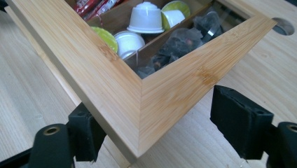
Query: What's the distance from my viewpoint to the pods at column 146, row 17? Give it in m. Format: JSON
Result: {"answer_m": 0.192}
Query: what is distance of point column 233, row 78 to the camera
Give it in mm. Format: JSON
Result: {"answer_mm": 244}
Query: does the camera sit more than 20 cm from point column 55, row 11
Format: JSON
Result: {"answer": false}
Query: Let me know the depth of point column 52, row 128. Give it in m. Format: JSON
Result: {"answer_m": 0.063}
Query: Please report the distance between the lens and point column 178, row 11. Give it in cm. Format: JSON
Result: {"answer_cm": 21.4}
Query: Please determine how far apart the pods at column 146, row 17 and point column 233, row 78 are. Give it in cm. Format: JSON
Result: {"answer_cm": 16.7}
